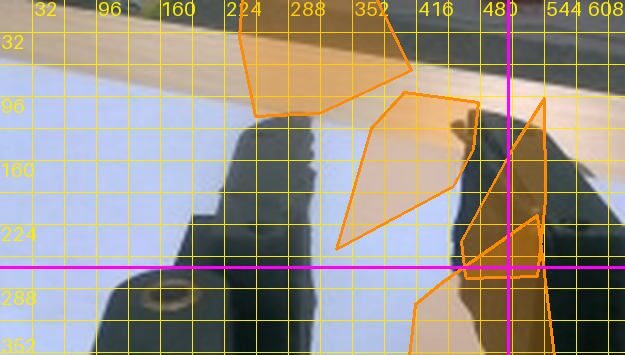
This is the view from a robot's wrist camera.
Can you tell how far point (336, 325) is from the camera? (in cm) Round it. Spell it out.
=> Twenty-eight centimetres.
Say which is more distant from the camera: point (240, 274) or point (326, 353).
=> Point (326, 353).
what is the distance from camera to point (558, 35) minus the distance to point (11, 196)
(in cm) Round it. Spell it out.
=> One hundred twenty-seven centimetres.
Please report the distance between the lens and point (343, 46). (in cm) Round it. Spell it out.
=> One hundred sixty-three centimetres.
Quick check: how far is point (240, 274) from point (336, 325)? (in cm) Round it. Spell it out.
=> Twenty-one centimetres.
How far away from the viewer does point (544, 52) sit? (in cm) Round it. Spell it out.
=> One hundred fifty-seven centimetres.
